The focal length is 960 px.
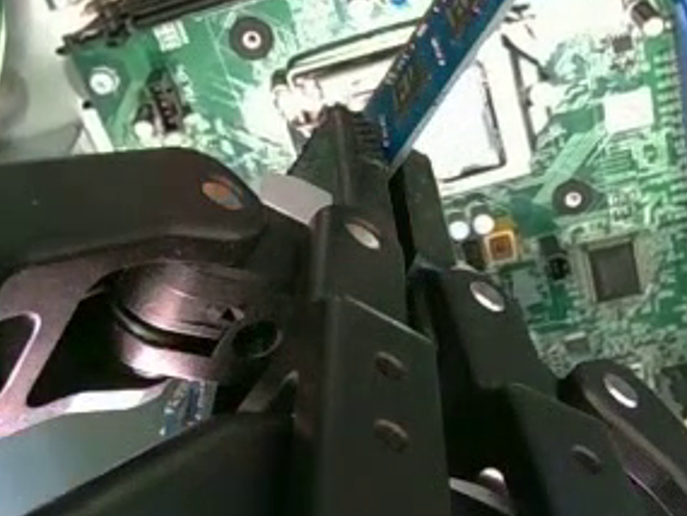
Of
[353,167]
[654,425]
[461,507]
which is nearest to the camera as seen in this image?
[461,507]

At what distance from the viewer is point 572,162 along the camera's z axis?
28.3 cm

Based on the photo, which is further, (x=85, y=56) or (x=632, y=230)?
(x=632, y=230)

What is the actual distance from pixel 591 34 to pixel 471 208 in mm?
61

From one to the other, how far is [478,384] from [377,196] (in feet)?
0.137

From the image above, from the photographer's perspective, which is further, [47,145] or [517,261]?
[517,261]

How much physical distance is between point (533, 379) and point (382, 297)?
2.1 centimetres

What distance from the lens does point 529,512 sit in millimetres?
91

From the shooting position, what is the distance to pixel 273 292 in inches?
4.66

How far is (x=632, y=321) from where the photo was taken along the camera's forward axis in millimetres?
315

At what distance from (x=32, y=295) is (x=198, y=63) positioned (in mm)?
180

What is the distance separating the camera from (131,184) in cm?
10.8

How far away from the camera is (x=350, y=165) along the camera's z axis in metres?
0.148

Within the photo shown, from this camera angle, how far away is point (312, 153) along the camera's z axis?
0.160 meters

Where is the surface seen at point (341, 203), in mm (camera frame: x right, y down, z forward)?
(0, -8, 137)

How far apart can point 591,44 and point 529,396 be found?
7.11 inches

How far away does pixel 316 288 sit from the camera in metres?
0.109

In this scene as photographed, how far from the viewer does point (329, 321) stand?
0.324 feet

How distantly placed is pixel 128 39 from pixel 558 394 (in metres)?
0.176

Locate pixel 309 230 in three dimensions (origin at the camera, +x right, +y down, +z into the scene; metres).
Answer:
(-0.005, -0.004, 0.129)

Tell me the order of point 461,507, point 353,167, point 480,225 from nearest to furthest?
1. point 461,507
2. point 353,167
3. point 480,225

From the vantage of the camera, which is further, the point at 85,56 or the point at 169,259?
the point at 85,56

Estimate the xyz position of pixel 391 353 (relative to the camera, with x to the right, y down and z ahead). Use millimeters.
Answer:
(5, 10, 99)
